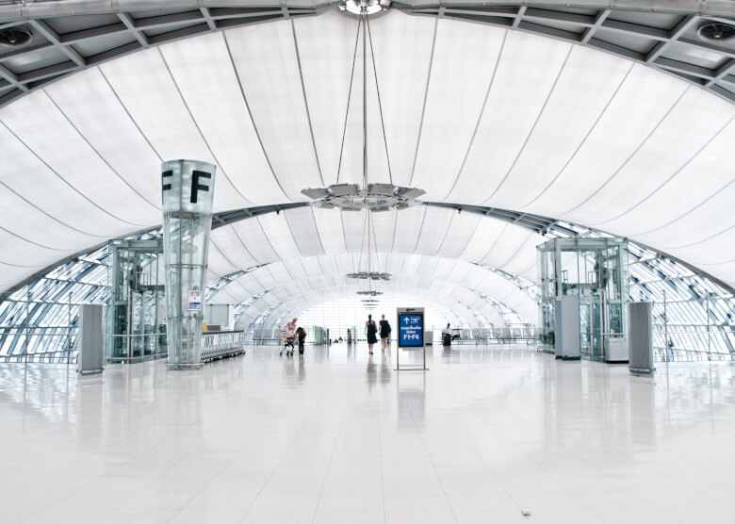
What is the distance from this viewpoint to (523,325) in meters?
79.6

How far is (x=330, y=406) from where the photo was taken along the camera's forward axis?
9914mm

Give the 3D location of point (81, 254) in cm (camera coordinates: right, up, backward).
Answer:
(-2126, 53, -4431)

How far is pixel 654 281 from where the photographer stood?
155ft

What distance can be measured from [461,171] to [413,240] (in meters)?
21.4

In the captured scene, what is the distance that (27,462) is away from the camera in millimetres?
6016

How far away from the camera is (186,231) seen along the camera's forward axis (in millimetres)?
18016

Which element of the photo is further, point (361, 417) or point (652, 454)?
point (361, 417)

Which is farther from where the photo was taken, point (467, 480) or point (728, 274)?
point (728, 274)

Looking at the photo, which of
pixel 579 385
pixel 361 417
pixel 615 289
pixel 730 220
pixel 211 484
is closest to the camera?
pixel 211 484

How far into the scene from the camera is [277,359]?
974 inches

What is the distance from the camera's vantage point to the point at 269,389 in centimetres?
1263

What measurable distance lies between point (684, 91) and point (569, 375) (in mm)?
12112

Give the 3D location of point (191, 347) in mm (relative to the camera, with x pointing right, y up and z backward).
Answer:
(-5204, -2525, -17656)

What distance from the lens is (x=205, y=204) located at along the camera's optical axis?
18.3 m

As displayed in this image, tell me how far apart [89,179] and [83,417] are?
2159cm

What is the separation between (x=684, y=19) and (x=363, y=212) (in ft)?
105

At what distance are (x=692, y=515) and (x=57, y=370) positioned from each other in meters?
18.0

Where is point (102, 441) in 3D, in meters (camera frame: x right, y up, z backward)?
(-3.11, -2.11, -6.99)

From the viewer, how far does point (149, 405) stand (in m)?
10.1

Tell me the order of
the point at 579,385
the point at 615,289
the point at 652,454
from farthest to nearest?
the point at 615,289
the point at 579,385
the point at 652,454

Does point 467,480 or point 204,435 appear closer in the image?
point 467,480

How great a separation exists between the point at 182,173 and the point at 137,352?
27.0 ft
